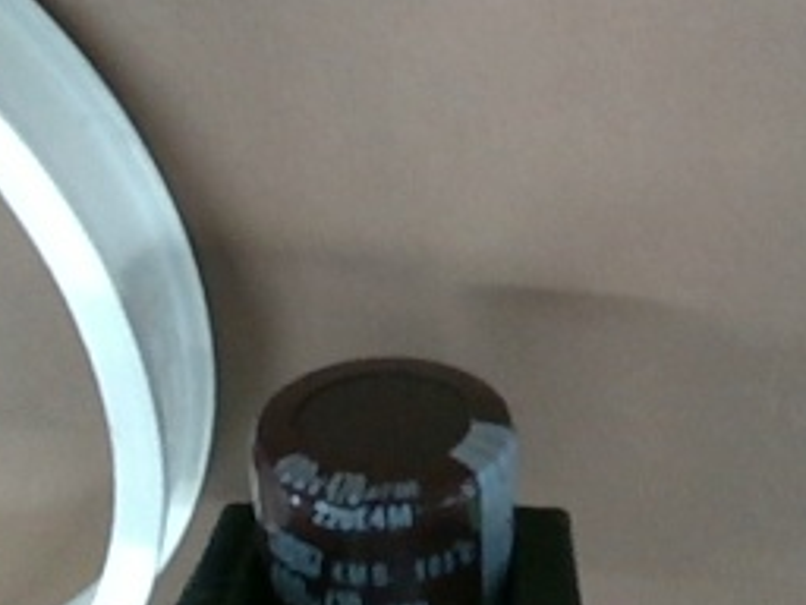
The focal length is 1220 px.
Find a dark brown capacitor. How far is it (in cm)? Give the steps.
Pixel: (382, 587)
Edge pixels: (275, 592), (505, 592)
Apparent size = 505 - 275 = 230 px
Real size ≈ 2.5 cm
Depth = focal length · real size / apparent size = 1220 · 2.5 / 230 = 13.3 cm
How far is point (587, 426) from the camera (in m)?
0.184
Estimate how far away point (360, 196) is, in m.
0.174
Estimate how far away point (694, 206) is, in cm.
16.7
